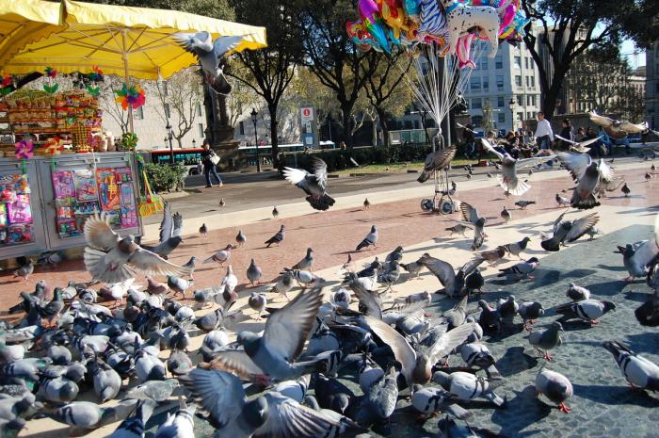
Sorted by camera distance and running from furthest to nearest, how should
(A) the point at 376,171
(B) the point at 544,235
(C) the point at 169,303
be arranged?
(A) the point at 376,171 > (B) the point at 544,235 > (C) the point at 169,303

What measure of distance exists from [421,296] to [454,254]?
2.26 m

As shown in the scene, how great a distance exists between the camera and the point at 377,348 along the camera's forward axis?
3.85 m

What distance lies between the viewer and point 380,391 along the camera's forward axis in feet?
10.00

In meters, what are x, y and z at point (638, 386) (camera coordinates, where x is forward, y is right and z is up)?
(3.08, 1.86, -1.01)

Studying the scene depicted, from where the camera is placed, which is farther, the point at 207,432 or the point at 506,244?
the point at 506,244

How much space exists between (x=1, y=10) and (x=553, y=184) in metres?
13.1

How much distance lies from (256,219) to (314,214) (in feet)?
4.40

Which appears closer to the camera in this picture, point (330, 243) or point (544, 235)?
point (544, 235)

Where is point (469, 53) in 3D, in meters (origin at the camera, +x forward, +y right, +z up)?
(13.03, 3.56, 4.22)

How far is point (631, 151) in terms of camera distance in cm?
2620

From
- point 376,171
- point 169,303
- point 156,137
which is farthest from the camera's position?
point 156,137

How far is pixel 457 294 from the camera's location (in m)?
5.23

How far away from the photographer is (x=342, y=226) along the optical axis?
32.8ft

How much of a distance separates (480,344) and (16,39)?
946 cm

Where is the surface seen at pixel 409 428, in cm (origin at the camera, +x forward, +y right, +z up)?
(301, 47, -123)

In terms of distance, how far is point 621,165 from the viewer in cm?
1909

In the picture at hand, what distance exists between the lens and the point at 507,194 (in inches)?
472

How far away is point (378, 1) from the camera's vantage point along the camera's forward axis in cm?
1270

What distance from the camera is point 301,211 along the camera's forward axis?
40.8 feet

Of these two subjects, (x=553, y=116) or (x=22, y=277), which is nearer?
(x=22, y=277)

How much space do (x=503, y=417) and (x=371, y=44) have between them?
1356 centimetres

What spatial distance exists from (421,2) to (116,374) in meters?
10.8
